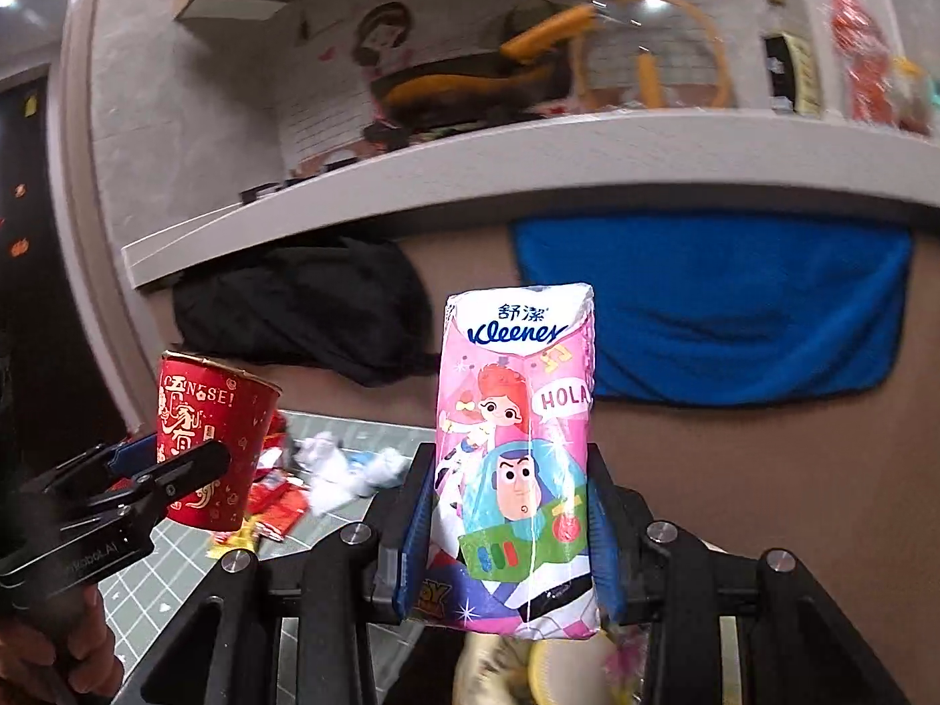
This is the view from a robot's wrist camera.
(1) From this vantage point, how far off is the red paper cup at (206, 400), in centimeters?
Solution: 15.2
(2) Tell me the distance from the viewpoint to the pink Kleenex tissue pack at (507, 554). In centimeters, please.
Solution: 9.2
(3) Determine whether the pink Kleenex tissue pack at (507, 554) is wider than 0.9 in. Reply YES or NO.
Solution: YES
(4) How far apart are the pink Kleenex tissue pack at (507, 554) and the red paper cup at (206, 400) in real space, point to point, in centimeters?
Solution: 15.3
